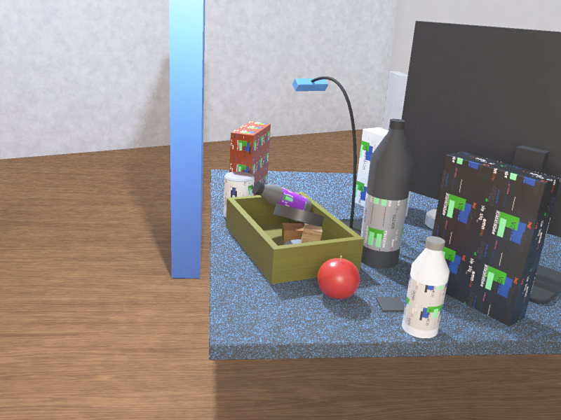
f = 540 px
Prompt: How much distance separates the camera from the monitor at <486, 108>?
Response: 44.3in

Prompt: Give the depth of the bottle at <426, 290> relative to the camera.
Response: 35.0in

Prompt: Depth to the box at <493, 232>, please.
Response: 38.0in

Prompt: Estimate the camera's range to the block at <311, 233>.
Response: 44.5in

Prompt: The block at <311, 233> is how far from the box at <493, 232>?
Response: 14.0in

